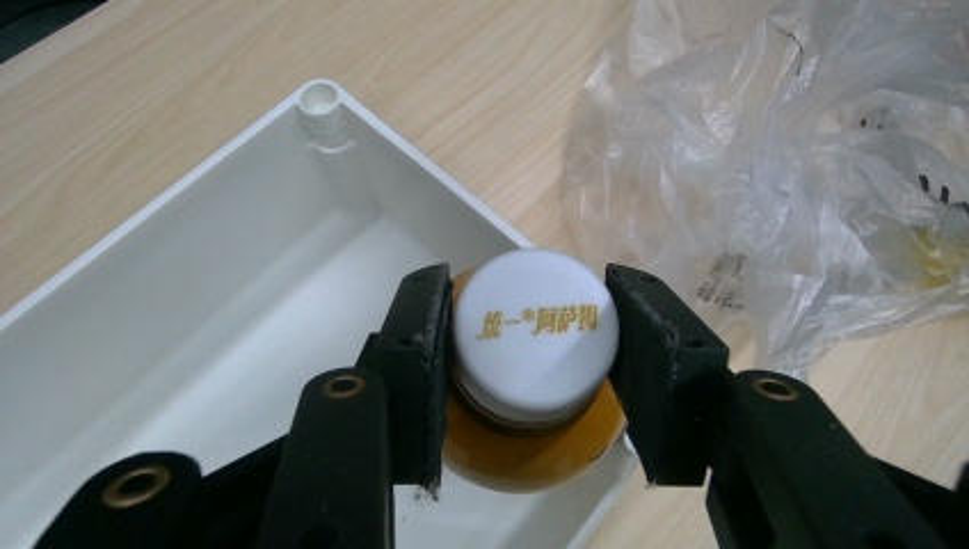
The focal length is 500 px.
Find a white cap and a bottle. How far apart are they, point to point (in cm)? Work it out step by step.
White cap: at (535, 321), depth ≈ 8.5 cm
Bottle: at (535, 419), depth ≈ 8.5 cm
Difference in the image plane ≈ 1.7 cm
Depth difference = 8.5 - 8.5 = 0.0 cm
Distance = √(difference in the image plane² + depth difference²) = √(1.7² + 0.0²) = 1.7 cm
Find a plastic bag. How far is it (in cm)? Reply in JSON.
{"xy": [764, 172], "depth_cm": 21.2}
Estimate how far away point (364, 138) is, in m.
0.22
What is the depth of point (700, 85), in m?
0.23
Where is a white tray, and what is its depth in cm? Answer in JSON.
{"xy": [165, 344], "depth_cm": 24.1}
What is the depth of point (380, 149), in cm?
21.8
